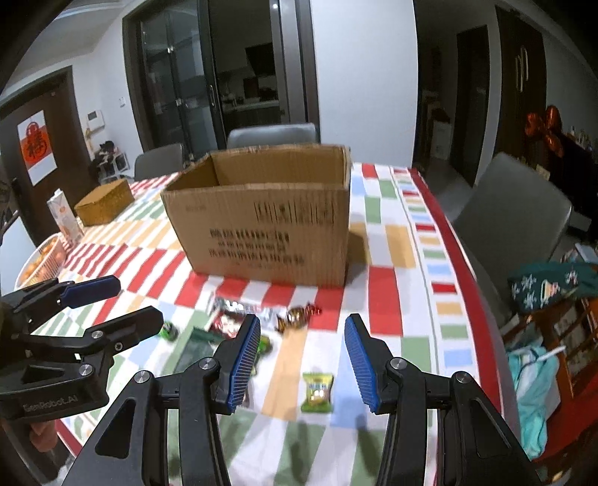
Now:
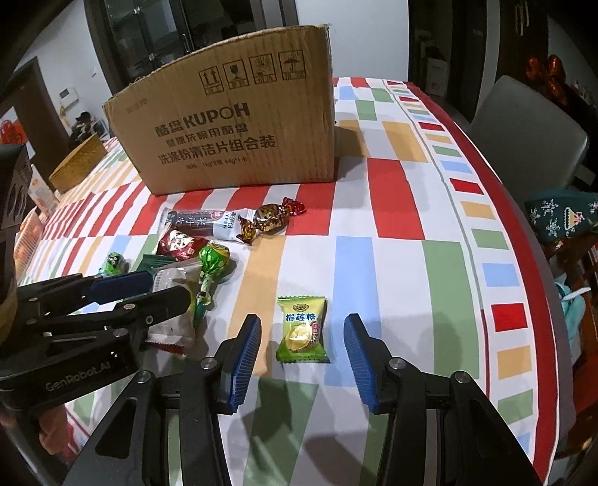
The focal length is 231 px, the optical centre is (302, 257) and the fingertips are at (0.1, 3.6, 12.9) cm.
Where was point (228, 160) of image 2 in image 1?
[266, 265]
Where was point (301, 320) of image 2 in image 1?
[317, 388]
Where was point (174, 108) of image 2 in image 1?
[229, 221]
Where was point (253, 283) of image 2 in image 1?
[284, 361]
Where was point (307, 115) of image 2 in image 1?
[330, 247]
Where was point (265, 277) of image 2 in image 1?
[293, 358]
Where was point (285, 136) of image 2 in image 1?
[312, 258]
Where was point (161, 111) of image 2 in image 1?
[218, 220]
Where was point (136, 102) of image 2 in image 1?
[196, 205]
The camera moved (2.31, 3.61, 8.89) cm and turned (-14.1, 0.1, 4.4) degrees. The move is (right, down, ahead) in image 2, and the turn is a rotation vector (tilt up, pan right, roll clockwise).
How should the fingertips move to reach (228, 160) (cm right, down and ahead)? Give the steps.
Match in image 1: (266, 265)
Lens distortion: too large to triangulate
Depth ≈ 20.1 cm
Right of the camera ≈ -7.2 cm
Down from the camera ≈ -9.4 cm
From the fingertips = (right, down, depth) - fingertips = (-7.2, -9.4, 20.1) - (0.1, 3.6, 12.9) = (-7.3, -13.0, 7.2) cm
Would closing now pinch that exact spot? no
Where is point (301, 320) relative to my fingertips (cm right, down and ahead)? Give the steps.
Match in image 1: (317, 388)
Lens distortion: too large to triangulate
Depth ≈ 13.3 cm
Right of the camera = (x - centre x) × depth / focal length = (301 - 302) × 13.3 / 231 = -0.1 cm
Down from the camera = (y - centre y) × depth / focal length = (320 - 257) × 13.3 / 231 = 3.6 cm
From the fingertips = (right, down, depth) - fingertips = (-0.1, 3.6, 13.3) - (0.1, 3.6, 12.9) = (-0.2, 0.0, 0.4) cm
Would closing now pinch that exact spot? yes
